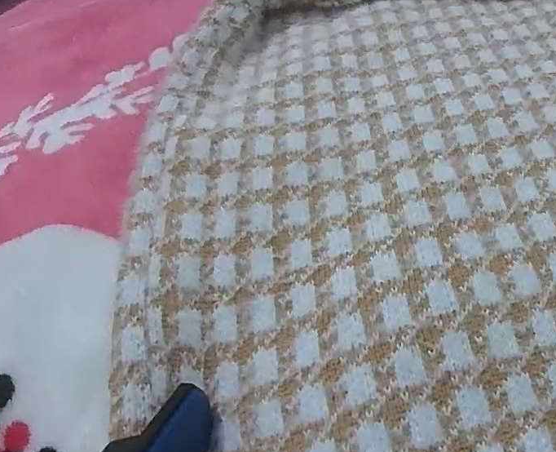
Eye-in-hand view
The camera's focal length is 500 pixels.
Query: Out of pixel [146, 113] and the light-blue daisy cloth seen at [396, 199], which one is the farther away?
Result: No light-blue daisy cloth in this image
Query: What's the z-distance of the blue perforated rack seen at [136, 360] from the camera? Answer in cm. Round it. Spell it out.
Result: Not in view
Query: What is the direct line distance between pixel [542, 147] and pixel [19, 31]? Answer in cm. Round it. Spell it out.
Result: Forty-three centimetres
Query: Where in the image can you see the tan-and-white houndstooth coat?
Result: [475, 237]
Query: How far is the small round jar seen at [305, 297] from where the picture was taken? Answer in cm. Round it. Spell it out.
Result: Can't see any small round jar
